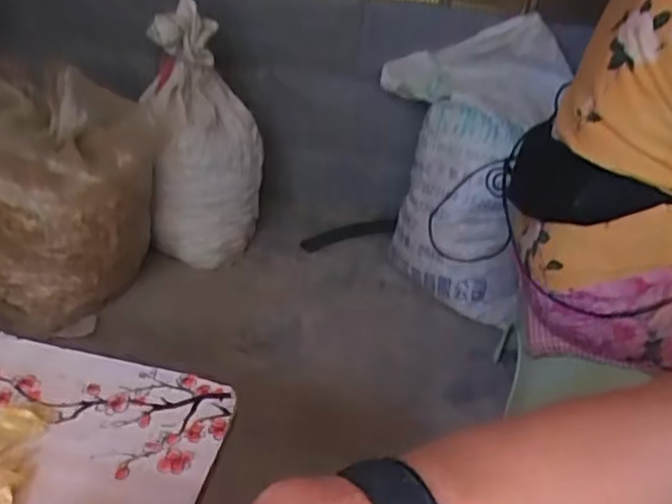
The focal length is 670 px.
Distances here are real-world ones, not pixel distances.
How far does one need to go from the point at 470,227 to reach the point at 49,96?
84.3 centimetres

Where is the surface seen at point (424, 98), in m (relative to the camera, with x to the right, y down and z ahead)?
(0.211, -0.366, 1.592)

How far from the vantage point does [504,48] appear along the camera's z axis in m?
1.451

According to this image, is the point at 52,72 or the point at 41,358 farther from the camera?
the point at 52,72

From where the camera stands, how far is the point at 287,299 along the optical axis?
4.806 feet

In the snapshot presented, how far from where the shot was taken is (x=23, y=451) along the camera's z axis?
39.7 cm

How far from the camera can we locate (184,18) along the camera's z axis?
3.983ft

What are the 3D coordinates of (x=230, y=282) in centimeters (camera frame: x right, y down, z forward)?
(-22.9, 6.6, 144.4)

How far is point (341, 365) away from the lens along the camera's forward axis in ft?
4.234

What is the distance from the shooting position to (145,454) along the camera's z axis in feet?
1.364

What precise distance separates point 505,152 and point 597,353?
0.494 meters

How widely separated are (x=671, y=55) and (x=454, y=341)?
0.705m

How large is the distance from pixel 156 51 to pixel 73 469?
1.026 metres

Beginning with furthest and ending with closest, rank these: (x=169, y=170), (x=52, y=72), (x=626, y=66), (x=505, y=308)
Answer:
(x=505, y=308) > (x=169, y=170) > (x=52, y=72) > (x=626, y=66)

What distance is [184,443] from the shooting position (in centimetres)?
42.6

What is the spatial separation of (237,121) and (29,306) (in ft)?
1.674

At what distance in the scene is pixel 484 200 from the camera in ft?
4.403

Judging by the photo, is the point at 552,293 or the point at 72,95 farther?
the point at 72,95

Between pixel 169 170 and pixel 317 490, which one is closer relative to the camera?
pixel 317 490

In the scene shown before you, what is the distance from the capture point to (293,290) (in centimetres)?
146.2

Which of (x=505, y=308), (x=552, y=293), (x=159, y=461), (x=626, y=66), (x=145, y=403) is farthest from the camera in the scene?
(x=505, y=308)

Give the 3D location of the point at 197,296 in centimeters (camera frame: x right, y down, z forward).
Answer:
(-30.2, 9.7, 145.1)

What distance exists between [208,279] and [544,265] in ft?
2.475
